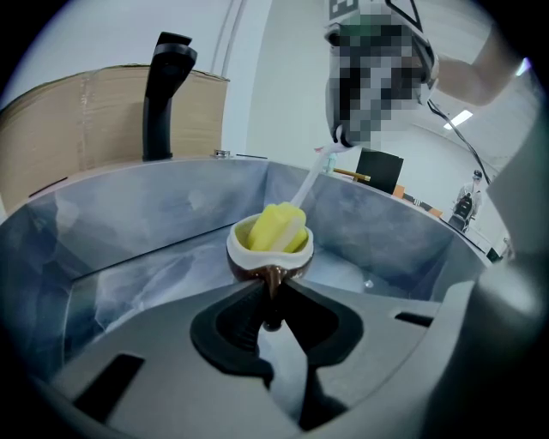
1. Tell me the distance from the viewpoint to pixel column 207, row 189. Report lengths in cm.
19.3 cm
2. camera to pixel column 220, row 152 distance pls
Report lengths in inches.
9.0 in
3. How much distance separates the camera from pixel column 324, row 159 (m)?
0.124 m
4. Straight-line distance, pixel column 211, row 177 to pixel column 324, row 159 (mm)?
166 mm
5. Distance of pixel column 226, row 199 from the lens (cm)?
22.9 cm
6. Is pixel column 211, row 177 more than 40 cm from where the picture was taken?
Nope
